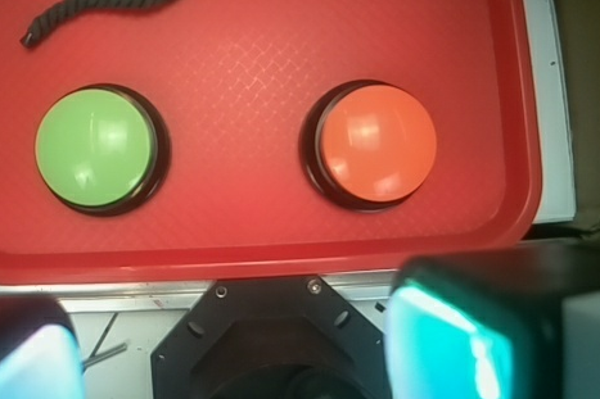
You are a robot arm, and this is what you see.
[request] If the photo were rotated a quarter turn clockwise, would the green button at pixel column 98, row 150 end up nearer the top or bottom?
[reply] Top.
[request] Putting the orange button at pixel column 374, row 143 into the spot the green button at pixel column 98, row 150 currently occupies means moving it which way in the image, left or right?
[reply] Left.
